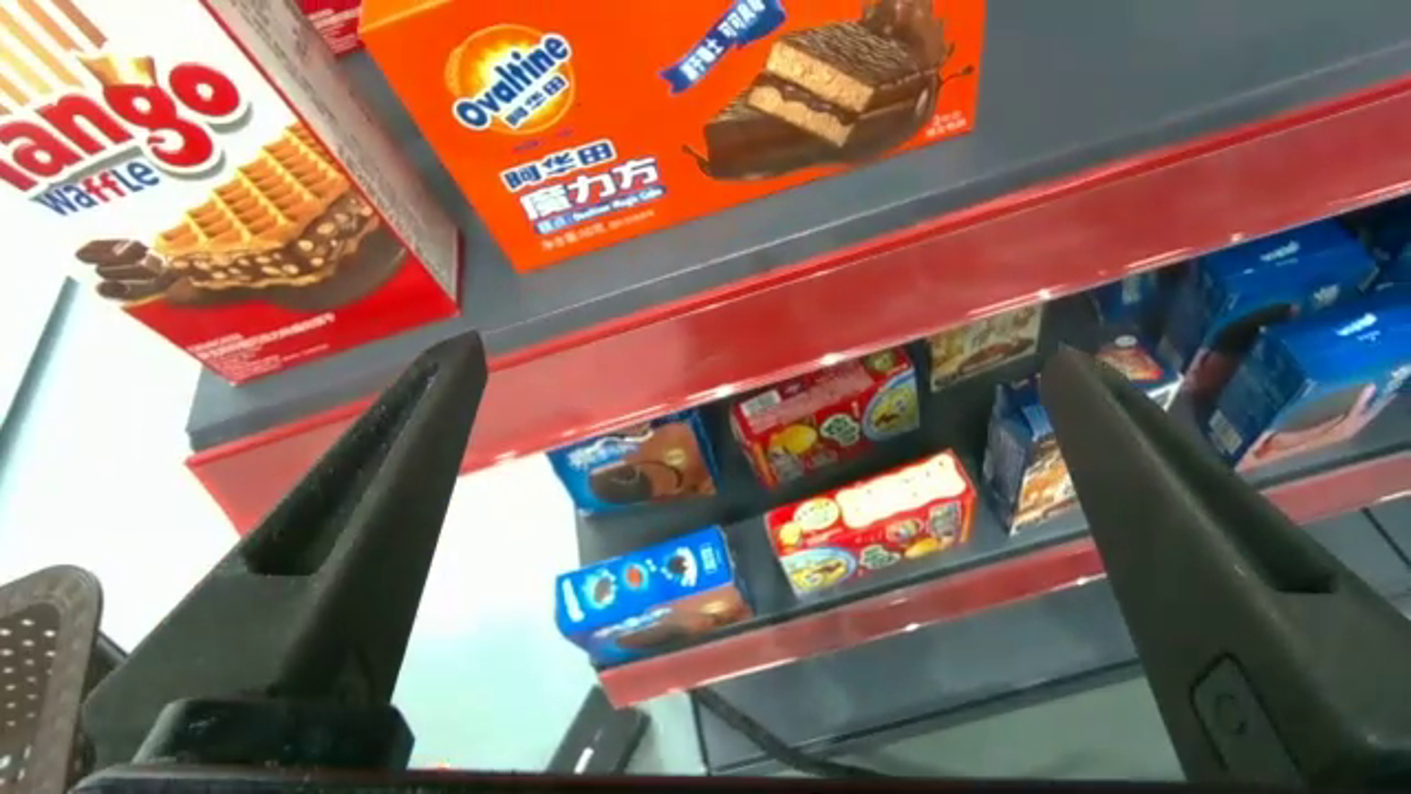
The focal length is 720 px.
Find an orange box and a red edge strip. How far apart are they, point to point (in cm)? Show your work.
Orange box: at (633, 113), depth ~ 24.1 cm
Red edge strip: at (1315, 497), depth ~ 57.6 cm
Offset in the image plane ~ 54.6 cm
Depth offset = 57.6 - 24.1 = 33.5 cm
Total distance = sqrt(offset in the image plane**2 + depth offset**2) = sqrt(54.6**2 + 33.5**2) = 64.1 cm
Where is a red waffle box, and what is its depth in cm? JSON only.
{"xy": [228, 195], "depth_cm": 22.6}
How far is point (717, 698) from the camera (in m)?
1.053
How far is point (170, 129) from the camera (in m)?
0.204
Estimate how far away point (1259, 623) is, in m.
0.074
